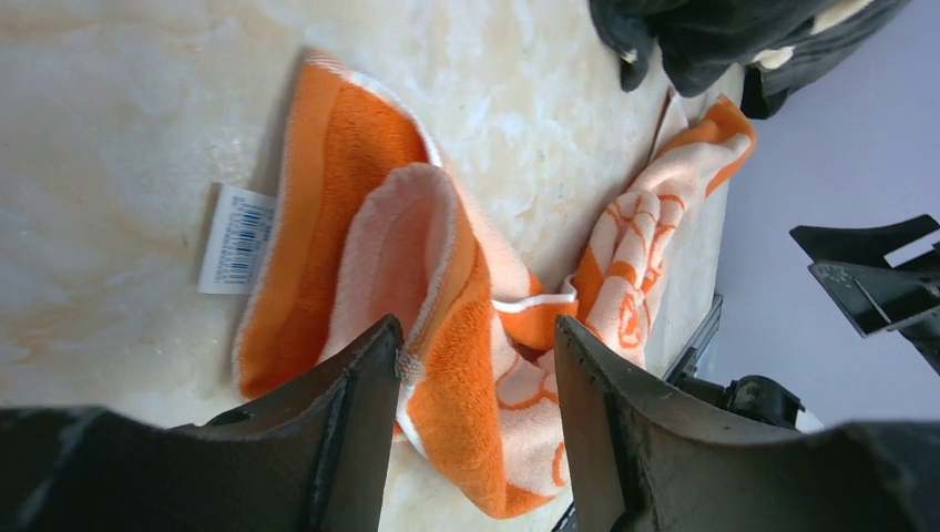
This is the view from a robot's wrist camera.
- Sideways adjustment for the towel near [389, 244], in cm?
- left: 3.2 centimeters
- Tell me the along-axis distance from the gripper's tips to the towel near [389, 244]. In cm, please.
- roughly 3.7 centimeters
